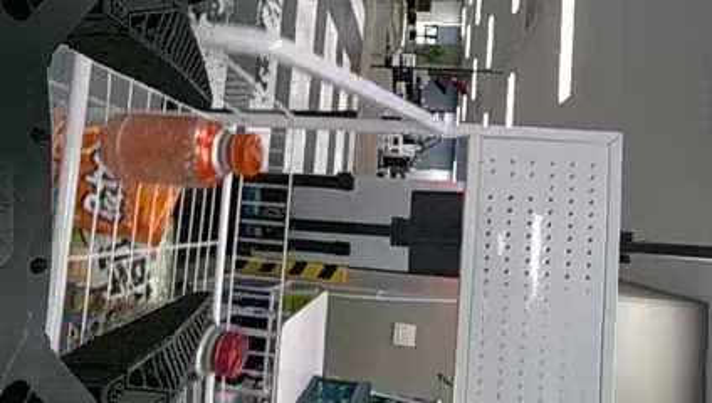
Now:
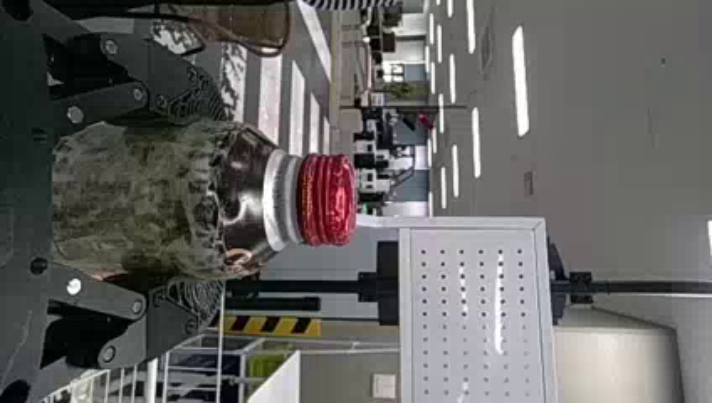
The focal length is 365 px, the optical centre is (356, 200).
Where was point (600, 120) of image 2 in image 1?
[652, 86]
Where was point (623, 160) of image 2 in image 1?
[674, 129]
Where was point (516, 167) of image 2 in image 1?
hidden
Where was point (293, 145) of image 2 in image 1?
[323, 100]
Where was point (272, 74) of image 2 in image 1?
[307, 26]
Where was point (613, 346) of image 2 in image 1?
[638, 315]
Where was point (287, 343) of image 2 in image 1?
[315, 286]
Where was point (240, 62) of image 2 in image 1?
[277, 8]
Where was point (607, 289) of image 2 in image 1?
[644, 250]
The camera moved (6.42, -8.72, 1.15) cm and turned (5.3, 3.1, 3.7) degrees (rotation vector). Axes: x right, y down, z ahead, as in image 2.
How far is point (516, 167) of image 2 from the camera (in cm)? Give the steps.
In image 1: hidden, so can't triangulate
Depth ≈ 429.1 cm
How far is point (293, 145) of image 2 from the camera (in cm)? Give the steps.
In image 1: (323, 100)
Lens distortion: small
Without the rotation = (323, 100) rotated by (-5.3, -3.1, -3.7) degrees = (299, 138)
Shift in y = 138 - 145 = -7 px, too small to triangulate
Depth ≈ 438.2 cm
